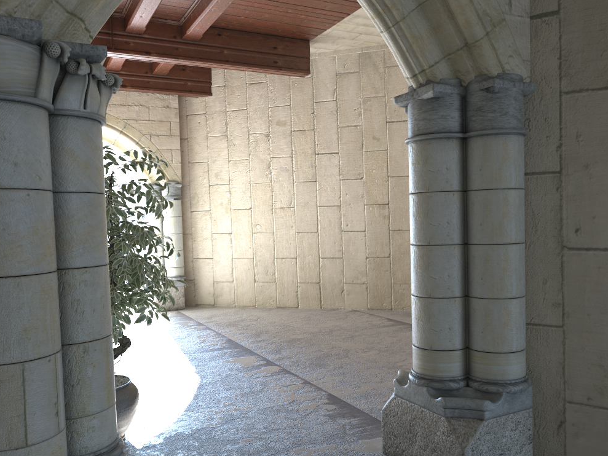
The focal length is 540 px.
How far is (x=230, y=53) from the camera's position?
20.2ft

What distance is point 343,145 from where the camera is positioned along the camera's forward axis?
707 centimetres

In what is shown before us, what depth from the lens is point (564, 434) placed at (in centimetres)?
239

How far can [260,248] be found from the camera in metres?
7.44

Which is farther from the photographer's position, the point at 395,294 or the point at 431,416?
the point at 395,294

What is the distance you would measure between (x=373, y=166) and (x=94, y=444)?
5679 mm

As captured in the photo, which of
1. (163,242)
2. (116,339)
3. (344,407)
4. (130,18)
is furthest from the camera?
(163,242)

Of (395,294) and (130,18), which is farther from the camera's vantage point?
(395,294)

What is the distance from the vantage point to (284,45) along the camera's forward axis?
647cm

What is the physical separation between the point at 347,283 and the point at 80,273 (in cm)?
559

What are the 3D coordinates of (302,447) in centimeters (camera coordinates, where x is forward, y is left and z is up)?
(279, 1, -114)

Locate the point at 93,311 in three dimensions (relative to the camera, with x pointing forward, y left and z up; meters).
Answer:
(1.70, 0.66, -0.26)

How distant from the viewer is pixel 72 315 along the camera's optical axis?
166 centimetres

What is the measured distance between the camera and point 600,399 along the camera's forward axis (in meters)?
2.31

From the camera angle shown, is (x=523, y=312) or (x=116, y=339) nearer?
(x=523, y=312)

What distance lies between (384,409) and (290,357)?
82.3 inches

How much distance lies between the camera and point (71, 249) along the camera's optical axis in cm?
166

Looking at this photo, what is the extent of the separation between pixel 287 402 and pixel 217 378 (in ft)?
2.66

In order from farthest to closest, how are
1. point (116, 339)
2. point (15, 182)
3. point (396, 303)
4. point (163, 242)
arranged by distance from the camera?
point (163, 242) > point (396, 303) > point (116, 339) > point (15, 182)

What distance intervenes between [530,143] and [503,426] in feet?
4.07

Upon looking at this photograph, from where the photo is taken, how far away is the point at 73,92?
165cm

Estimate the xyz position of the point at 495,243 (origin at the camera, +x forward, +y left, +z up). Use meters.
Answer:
(2.29, -0.81, -0.07)

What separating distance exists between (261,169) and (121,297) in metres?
4.61
